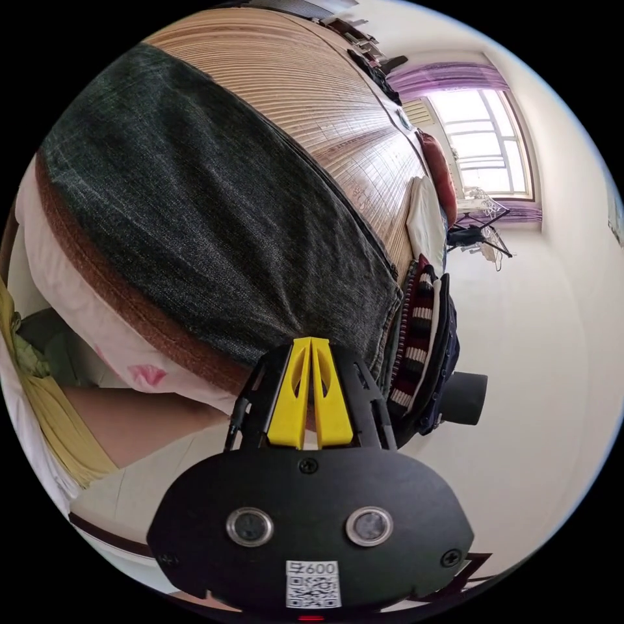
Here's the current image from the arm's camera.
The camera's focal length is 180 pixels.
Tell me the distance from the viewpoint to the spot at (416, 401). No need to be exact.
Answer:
12 in
